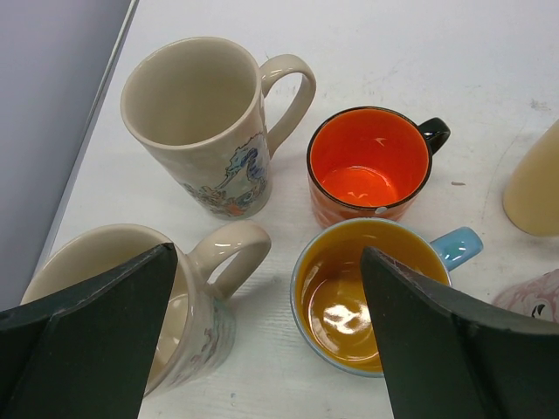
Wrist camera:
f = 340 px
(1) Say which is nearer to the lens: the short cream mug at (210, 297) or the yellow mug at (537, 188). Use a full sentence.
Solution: The nearer to the camera, of the short cream mug at (210, 297) and the yellow mug at (537, 188), is the short cream mug.
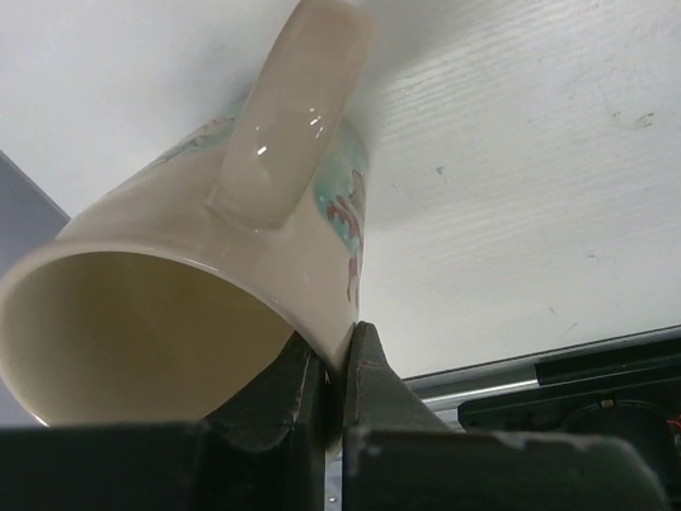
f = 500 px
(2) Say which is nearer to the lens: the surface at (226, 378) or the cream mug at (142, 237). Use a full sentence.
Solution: The nearer to the camera, of the surface at (226, 378) and the cream mug at (142, 237), is the cream mug at (142, 237).
